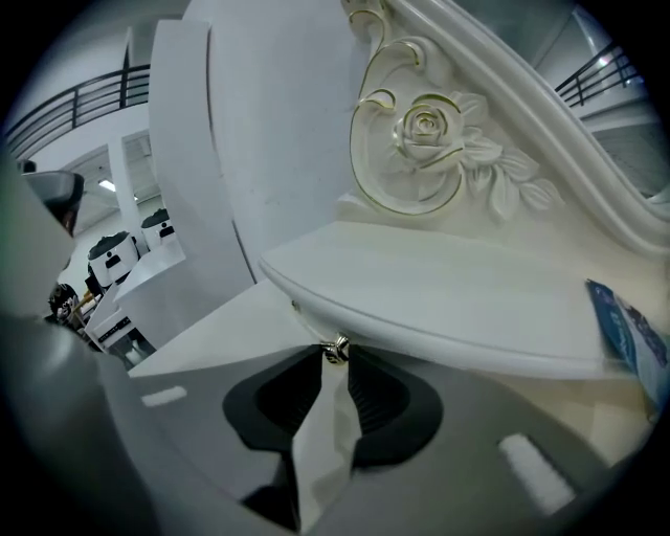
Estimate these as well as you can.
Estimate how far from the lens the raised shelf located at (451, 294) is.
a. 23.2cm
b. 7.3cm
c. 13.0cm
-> b.
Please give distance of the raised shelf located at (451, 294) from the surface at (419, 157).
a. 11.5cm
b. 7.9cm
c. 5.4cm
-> a.
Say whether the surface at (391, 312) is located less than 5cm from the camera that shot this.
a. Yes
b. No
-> b.
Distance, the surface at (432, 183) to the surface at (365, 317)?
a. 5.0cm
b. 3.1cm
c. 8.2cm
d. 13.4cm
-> d.
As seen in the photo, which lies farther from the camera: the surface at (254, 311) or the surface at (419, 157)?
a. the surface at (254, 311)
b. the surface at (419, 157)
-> a.
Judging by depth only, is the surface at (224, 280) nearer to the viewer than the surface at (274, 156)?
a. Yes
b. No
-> b.
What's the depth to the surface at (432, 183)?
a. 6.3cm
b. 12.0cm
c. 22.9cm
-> b.
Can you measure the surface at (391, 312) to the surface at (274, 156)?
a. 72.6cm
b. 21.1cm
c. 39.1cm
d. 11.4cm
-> c.
